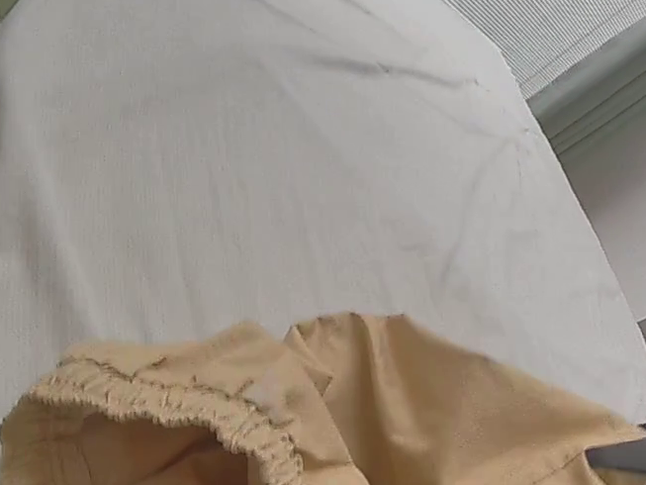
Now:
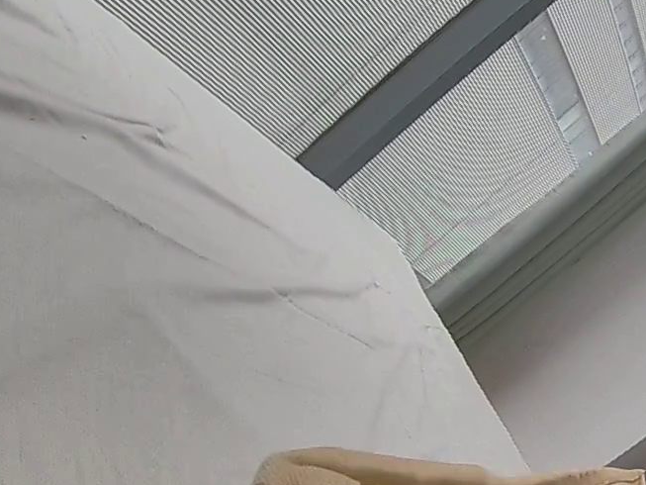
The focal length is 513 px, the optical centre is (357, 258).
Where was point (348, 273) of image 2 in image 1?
[449, 67]
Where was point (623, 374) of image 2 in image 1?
out of view
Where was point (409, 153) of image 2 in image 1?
out of view
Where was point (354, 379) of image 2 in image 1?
[453, 154]
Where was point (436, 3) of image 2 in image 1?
out of view
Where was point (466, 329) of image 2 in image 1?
[568, 141]
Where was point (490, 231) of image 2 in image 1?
[596, 44]
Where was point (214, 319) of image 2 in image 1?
[323, 80]
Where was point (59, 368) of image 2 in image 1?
[192, 100]
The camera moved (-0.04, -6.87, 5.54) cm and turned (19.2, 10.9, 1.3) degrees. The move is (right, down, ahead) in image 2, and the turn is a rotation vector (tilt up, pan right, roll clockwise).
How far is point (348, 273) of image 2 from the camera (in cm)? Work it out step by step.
In image 1: (449, 67)
Lens distortion: too large to triangulate
Depth ≈ 103.5 cm
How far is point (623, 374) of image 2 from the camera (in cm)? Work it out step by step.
In image 1: out of view, so can't triangulate
Depth ≈ 184.1 cm
